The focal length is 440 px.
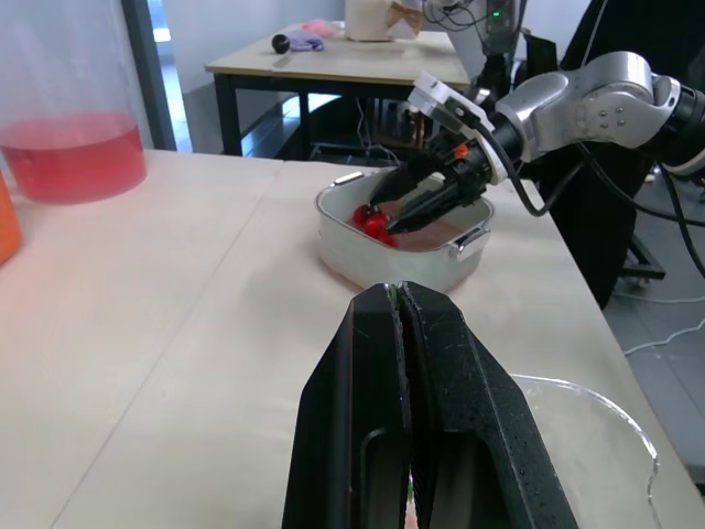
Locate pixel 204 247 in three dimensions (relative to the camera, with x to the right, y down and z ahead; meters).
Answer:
(-0.171, -0.020, 0.487)

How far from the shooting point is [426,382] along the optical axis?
0.063 m

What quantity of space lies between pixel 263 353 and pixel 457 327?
0.309 metres

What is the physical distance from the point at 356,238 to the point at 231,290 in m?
0.141

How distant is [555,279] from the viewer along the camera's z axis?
45.6cm

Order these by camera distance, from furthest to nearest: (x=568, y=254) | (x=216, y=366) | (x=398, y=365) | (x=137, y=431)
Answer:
(x=568, y=254) > (x=216, y=366) > (x=137, y=431) > (x=398, y=365)

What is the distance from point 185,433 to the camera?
0.968 feet

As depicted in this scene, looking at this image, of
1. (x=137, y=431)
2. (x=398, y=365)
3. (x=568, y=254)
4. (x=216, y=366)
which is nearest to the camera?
(x=398, y=365)

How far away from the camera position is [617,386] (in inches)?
13.96

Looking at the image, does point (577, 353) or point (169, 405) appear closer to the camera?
point (169, 405)

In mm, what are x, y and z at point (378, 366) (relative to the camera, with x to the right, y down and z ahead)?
(3, 15, 65)

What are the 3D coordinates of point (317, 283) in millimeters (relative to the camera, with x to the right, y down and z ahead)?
(-39, 18, 433)

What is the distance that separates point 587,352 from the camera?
385mm

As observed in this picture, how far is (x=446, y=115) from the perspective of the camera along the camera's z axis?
331 millimetres

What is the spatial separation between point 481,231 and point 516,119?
9.4 cm

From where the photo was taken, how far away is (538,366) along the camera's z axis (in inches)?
14.37

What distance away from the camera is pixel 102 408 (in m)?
0.310

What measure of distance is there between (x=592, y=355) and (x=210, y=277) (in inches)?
14.31

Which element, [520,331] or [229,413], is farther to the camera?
[520,331]

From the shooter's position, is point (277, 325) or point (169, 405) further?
point (277, 325)

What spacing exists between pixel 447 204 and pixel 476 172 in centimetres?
3.4

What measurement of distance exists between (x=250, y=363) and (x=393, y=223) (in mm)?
170

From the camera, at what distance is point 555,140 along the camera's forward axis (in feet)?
1.189
